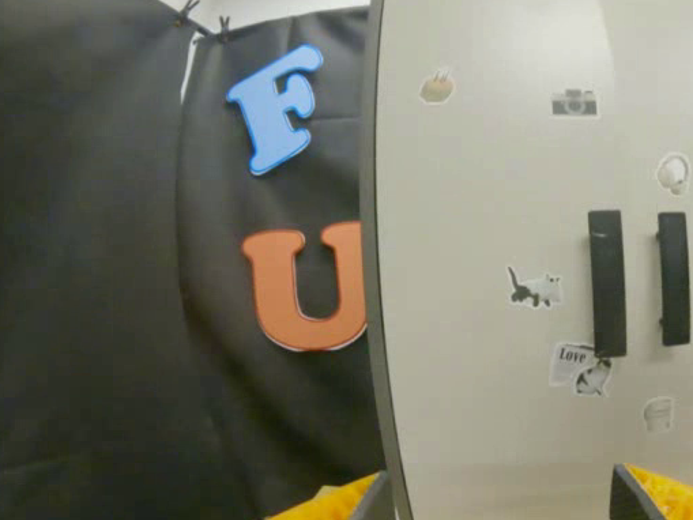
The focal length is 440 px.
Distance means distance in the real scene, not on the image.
straight-line distance the spot at (237, 169) to the spot at (324, 159): 7.2 in
the spot at (324, 159) z-depth: 29.8 in
front-most of the spot at (214, 68), the spot at (626, 127): the spot at (626, 127)
